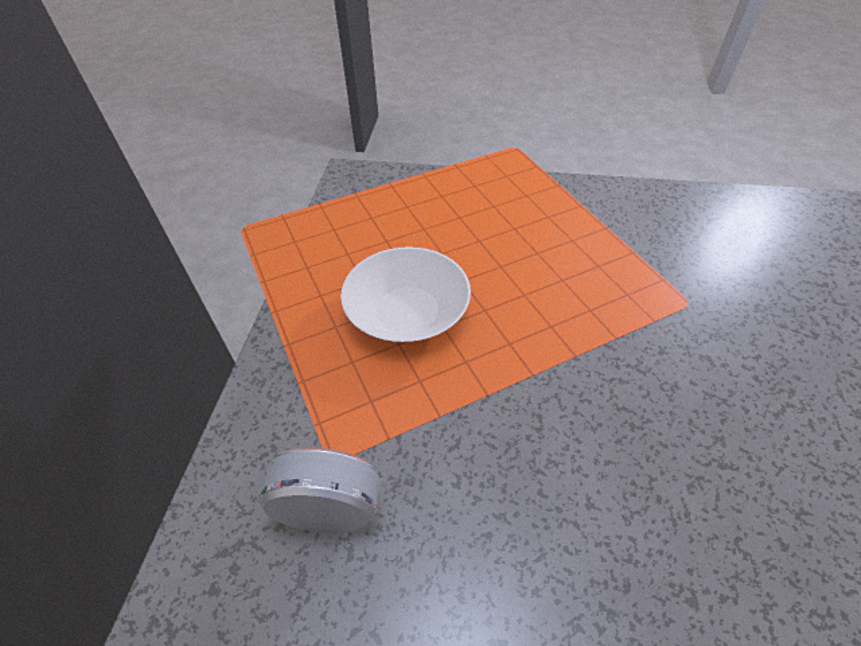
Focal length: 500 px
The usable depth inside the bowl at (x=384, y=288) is 1.2 inches.
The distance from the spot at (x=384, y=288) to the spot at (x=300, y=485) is 10.6 inches.
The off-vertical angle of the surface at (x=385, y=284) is 51°.
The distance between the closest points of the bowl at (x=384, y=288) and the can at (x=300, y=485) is 5.3 inches.
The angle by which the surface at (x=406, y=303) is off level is 0°.
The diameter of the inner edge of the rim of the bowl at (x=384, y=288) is 5.1 inches.
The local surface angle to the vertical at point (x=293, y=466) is 73°.
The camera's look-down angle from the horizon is 50°.
